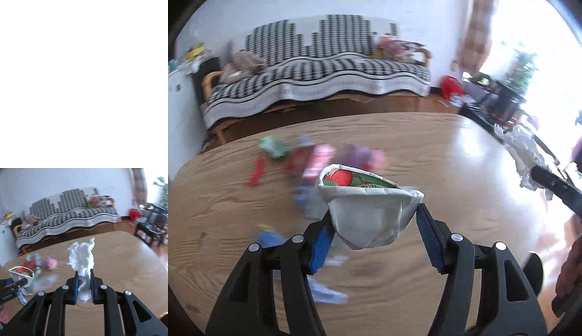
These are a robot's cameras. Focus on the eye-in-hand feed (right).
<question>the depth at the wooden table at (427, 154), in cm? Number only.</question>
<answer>35.1</answer>
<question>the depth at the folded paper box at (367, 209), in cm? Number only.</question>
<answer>9.3</answer>
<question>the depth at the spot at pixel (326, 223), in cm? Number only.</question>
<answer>8.8</answer>
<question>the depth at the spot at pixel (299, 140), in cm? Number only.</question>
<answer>33.9</answer>
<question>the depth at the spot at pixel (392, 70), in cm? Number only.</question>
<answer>92.7</answer>
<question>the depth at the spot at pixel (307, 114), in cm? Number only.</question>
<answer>129.4</answer>
